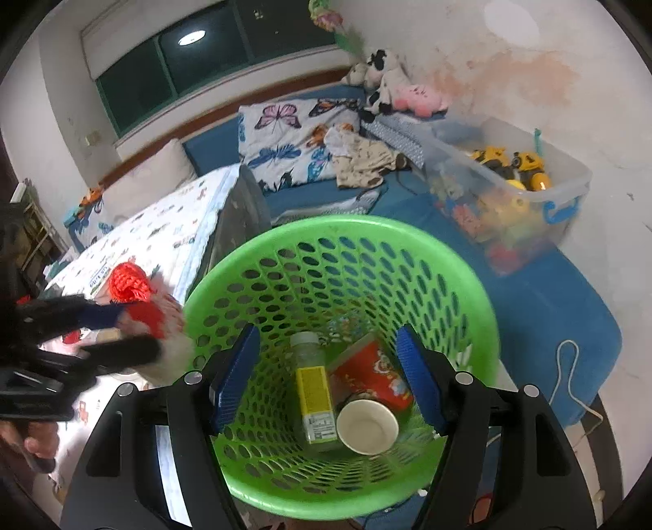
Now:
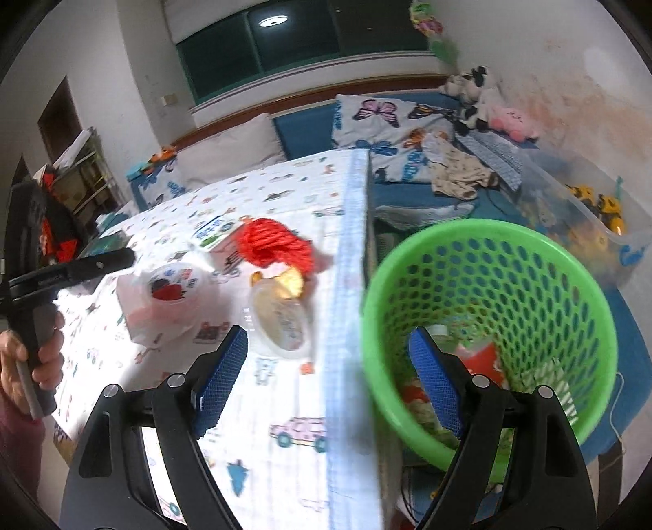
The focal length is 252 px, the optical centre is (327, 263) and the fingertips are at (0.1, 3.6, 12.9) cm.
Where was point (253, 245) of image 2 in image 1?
[116, 289]
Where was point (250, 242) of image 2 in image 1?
[114, 286]
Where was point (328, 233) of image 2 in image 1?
[177, 264]
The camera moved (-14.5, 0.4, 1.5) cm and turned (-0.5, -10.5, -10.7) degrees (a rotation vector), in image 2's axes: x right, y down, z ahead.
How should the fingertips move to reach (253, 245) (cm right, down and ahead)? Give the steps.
In image 1: (116, 289)
Lens distortion: too large to triangulate
Estimated depth ≈ 27.7 cm
Right of the camera ≈ -8.5 cm
Down from the camera ≈ -2.0 cm
Offset = (right, down, depth) - fingertips = (-8.5, -2.0, 27.7) - (0.1, 3.6, 12.9) = (-8.6, -5.6, 14.8) cm
Would closing now pinch that exact spot? no
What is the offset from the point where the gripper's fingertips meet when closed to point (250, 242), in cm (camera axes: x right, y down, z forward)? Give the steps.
In image 1: (114, 286)
Lens distortion: too large to triangulate
Estimated depth ≈ 27.6 cm
Right of the camera ≈ -8.8 cm
Down from the camera ≈ -2.4 cm
Offset = (right, down, depth) - fingertips = (-8.8, -2.4, 27.6) - (0.1, 3.6, 12.9) = (-8.9, -6.0, 14.7) cm
Would closing now pinch that exact spot? no
